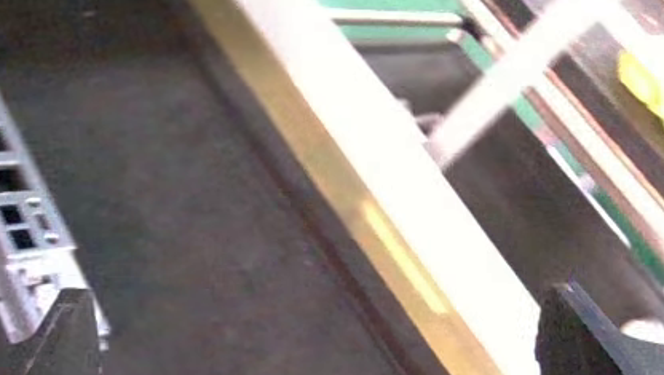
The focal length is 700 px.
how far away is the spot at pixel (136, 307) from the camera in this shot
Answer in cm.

27.3 cm.

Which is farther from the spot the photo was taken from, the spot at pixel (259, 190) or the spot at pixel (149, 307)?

The spot at pixel (259, 190).

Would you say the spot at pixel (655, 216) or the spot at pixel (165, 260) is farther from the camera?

The spot at pixel (655, 216).

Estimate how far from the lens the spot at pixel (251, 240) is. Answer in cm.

33.0 cm.

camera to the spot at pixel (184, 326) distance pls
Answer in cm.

28.2 cm.

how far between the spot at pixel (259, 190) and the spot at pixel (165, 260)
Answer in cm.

7.4 cm.

